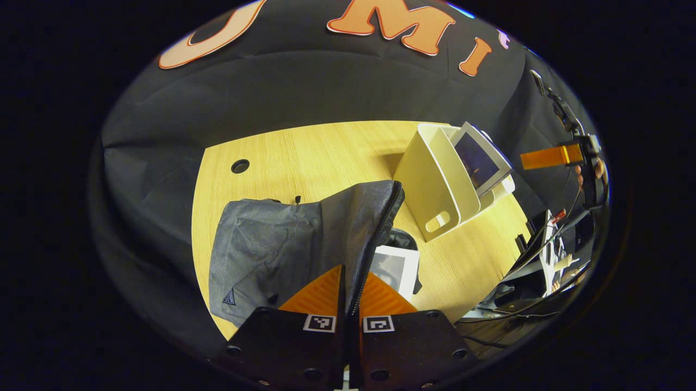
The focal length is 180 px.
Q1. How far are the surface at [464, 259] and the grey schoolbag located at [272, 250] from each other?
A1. ~19.5 in

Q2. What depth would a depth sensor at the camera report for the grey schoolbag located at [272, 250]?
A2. ~12.2 in

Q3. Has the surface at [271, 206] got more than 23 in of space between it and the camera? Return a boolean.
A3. false

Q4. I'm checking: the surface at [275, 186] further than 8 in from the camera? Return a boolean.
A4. true

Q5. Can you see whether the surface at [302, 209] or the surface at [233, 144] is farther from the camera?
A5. the surface at [233, 144]

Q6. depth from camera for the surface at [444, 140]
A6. ~14.2 in

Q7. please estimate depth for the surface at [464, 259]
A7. ~15.3 in

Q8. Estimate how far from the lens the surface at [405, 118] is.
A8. ~26.7 in

